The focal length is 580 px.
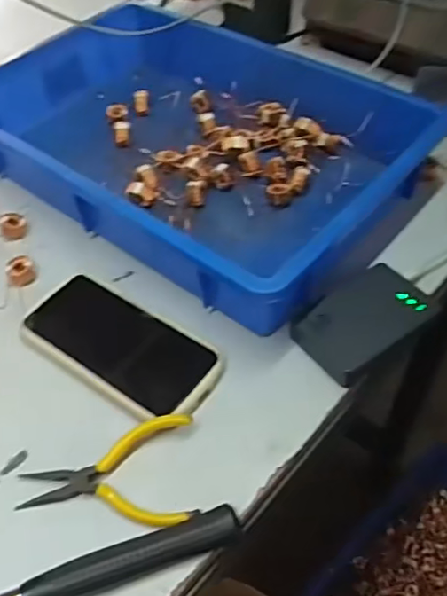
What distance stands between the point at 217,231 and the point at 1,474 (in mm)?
280

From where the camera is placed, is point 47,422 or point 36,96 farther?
point 36,96

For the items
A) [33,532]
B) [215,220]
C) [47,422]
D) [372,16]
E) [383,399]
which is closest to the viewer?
[33,532]

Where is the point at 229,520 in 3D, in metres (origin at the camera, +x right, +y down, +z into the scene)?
(0.004, 0.139, 0.357)

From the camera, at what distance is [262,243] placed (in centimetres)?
54.5

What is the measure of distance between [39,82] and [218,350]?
41.3 centimetres

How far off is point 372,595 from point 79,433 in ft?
2.440

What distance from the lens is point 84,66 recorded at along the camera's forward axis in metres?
0.694

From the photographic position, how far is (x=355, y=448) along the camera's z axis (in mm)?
1000

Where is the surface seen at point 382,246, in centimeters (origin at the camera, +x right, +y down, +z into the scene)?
(13.7, -4.5, 49.8)

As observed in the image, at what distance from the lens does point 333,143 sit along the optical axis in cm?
57.9

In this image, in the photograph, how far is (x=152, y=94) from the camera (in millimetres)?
697

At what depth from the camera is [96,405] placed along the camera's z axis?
434 millimetres

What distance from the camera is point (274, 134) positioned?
59.5cm

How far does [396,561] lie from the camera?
984 mm

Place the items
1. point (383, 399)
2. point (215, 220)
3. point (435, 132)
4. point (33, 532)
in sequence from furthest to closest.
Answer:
1. point (383, 399)
2. point (215, 220)
3. point (435, 132)
4. point (33, 532)

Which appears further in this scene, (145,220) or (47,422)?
(145,220)

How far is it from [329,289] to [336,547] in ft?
2.161

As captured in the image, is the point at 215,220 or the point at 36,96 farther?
the point at 36,96

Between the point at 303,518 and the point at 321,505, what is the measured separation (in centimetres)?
3.8

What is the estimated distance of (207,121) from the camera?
62.1 centimetres

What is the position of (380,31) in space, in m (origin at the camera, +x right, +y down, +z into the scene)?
(0.169, -0.286, 0.624)

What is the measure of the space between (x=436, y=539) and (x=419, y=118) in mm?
793
